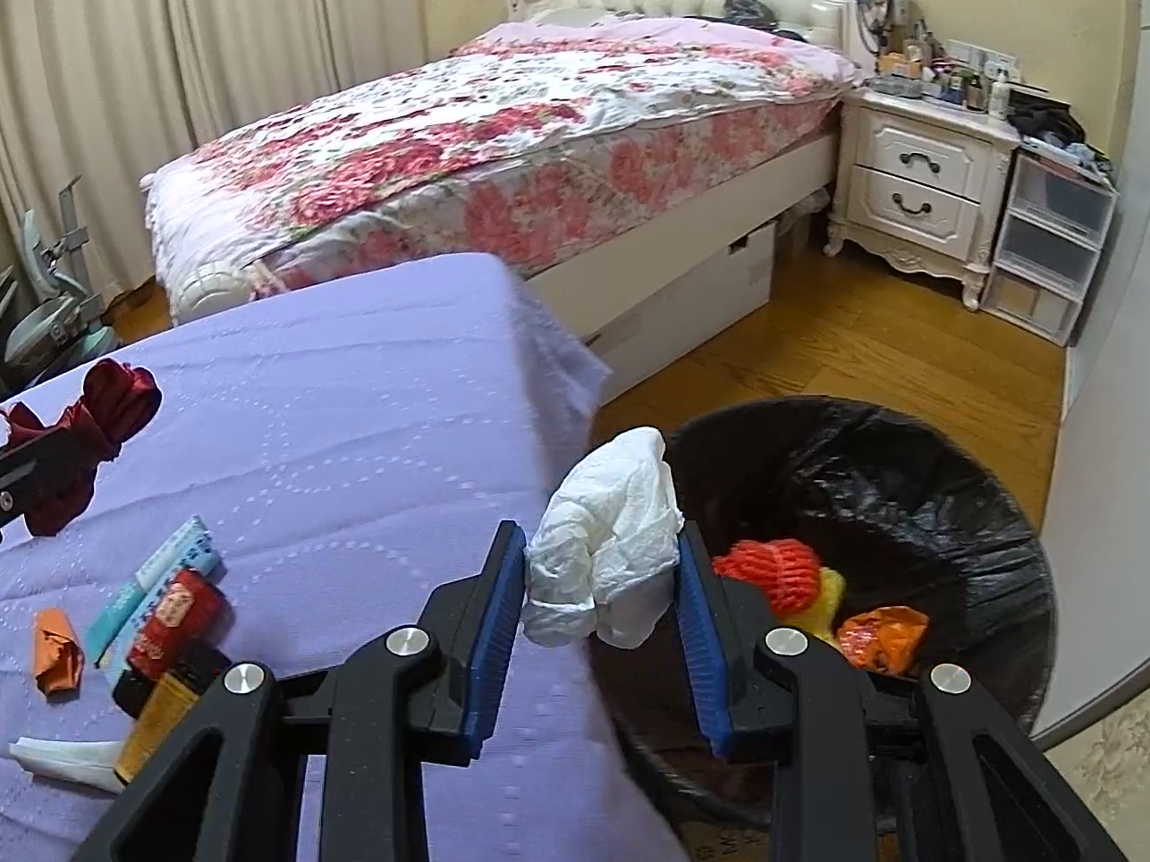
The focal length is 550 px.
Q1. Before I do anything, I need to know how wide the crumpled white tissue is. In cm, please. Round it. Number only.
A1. 3

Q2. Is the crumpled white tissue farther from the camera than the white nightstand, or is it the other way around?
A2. white nightstand

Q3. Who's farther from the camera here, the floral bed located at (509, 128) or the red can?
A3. floral bed

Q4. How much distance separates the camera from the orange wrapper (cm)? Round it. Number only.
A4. 28

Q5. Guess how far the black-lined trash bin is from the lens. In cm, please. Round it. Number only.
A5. 31

